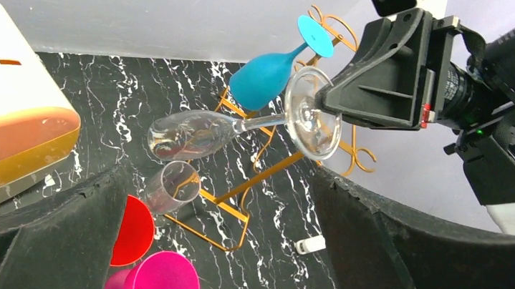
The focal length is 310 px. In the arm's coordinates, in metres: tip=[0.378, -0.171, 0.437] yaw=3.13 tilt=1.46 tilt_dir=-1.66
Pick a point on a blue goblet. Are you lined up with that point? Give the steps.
Blue goblet: at (258, 81)
Going straight down, the gripper lands at: (67, 274)
Offset right in the image ≈ 0.192 m
Offset up in the image ≈ 0.289 m
Image right, in the arm's axes = (cos(yaw), sin(yaw)) = (cos(3.13), sin(3.13)) = (-1.000, 0.012)
Image up, in the arm's axes = (-sin(yaw), cos(yaw)) = (-0.012, -1.000)
Move = offset right * image right + offset up * image up = 0.192 * (-1.000, 0.012) + 0.289 * (-0.012, -1.000) = (-0.195, -0.287) m
Target = tip + move = (0.378, -0.171) + (-0.195, -0.287) = (0.183, -0.458) m
Distance to move = sqrt((-0.195)^2 + (-0.287)^2) = 0.347 m
Lined up (within 0.02 m)? 0.347 >= 0.02, so no
